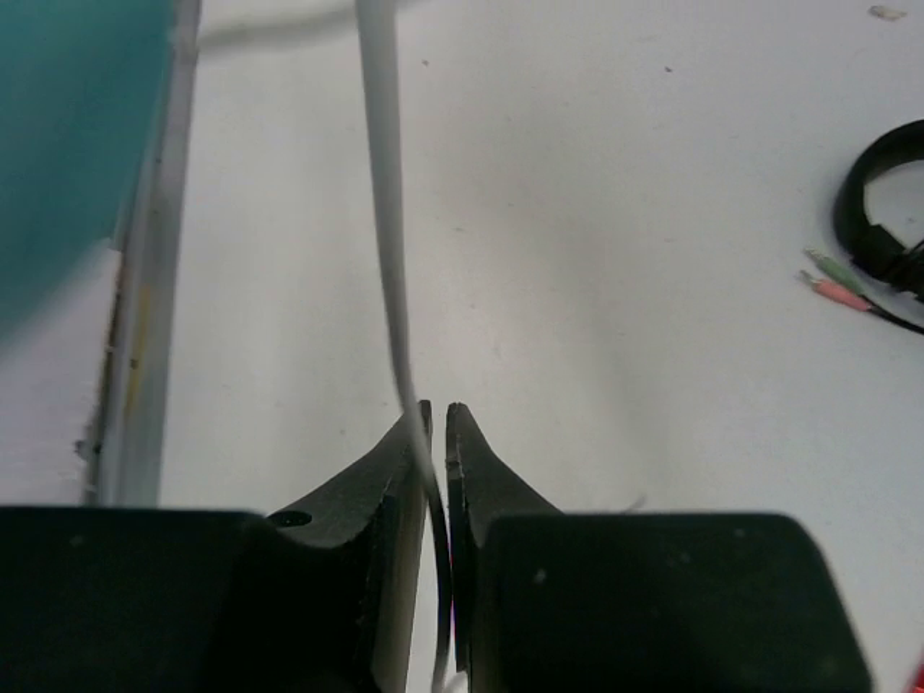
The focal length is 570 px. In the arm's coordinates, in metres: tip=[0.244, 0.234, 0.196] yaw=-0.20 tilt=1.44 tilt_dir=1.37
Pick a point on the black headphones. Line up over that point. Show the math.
Black headphones: at (871, 246)
Going straight down, the gripper lands at: (449, 560)
Error right in the image: about 0.273 m
Error up in the image: about 0.190 m
Image right, in the arm's axes = (cos(yaw), sin(yaw)) = (cos(-0.20), sin(-0.20)) = (0.980, -0.199)
Image up, in the arm's axes = (-sin(yaw), cos(yaw)) = (0.199, 0.980)
Move = error right * image right + error up * image up = 0.273 * (0.980, -0.199) + 0.190 * (0.199, 0.980) = (0.305, 0.132) m
Goal = tip + move = (0.244, 0.234) + (0.305, 0.132) = (0.549, 0.366) m
Distance to move = sqrt(0.305^2 + 0.132^2) = 0.332 m
Lined up to begin with (within 0.02 m)? 0.332 >= 0.02, so no
